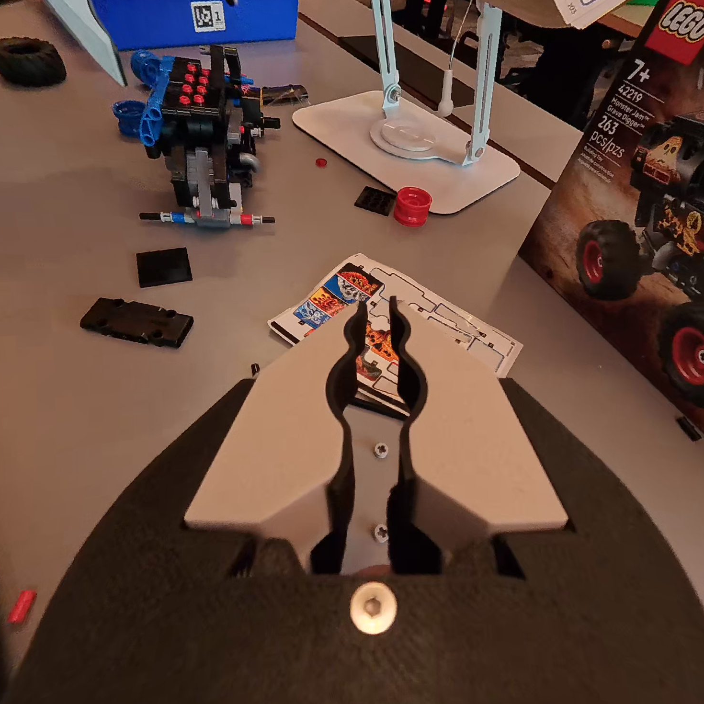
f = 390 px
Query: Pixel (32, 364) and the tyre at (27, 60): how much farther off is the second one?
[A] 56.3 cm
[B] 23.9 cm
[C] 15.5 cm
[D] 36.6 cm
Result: C
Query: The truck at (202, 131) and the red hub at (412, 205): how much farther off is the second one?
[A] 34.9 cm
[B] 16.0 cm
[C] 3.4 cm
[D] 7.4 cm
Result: D
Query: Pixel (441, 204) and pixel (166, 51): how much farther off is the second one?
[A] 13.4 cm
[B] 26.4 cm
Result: A
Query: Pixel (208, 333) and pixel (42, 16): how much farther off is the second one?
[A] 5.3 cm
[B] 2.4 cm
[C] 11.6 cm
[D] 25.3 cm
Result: D
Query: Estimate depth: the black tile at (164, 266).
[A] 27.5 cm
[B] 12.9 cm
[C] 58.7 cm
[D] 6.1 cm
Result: A
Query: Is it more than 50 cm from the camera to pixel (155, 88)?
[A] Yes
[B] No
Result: B
